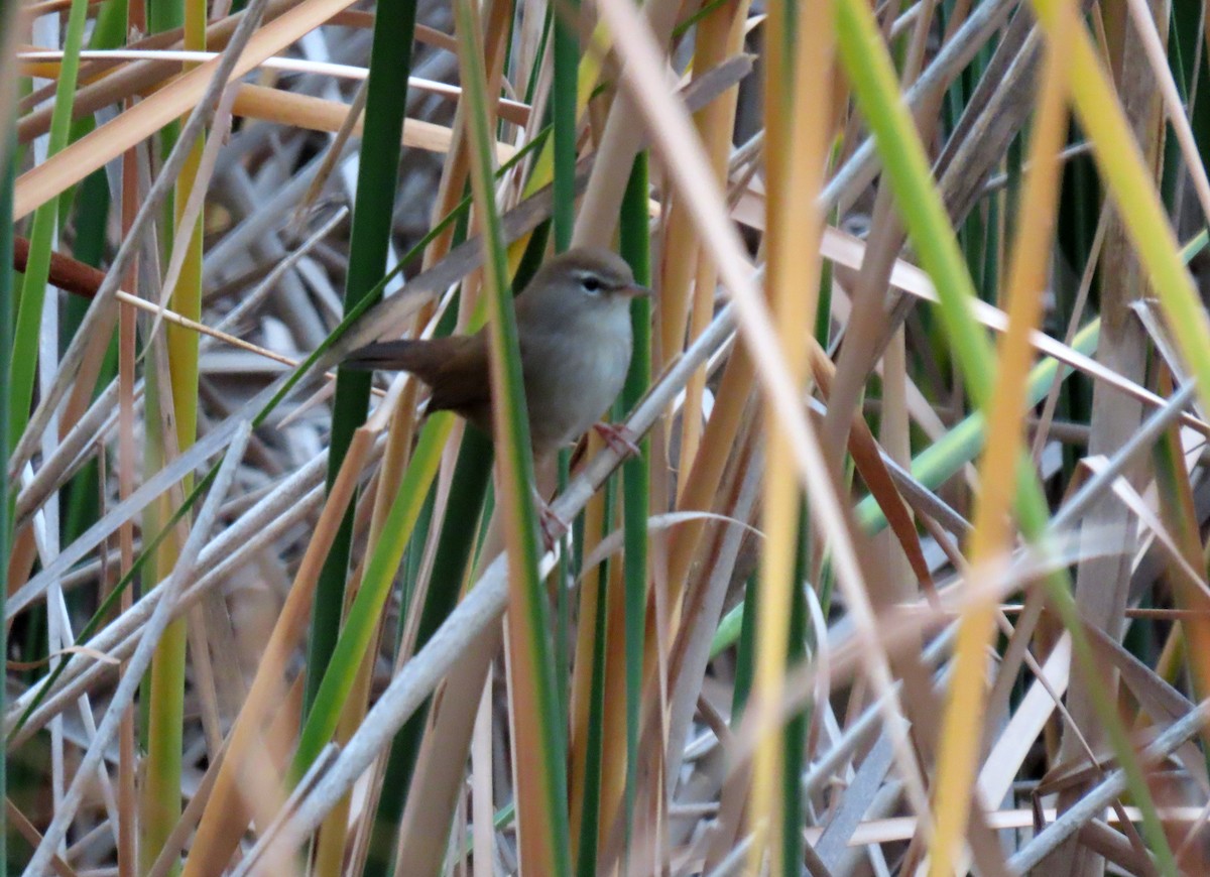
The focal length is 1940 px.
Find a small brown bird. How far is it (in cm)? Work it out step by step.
Pixel: (550, 351)
Edge pixels: (346, 365), (648, 292)
Apparent size = √((648 - 346)² + (365 - 292)²) = 311 px
Real size ≈ 12.0 cm
Depth = focal length × real size / apparent size = 1940 × 12.0 / 311 = 74.9 cm
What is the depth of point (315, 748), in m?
0.556
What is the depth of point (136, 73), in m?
0.661
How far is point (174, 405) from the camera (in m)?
0.670
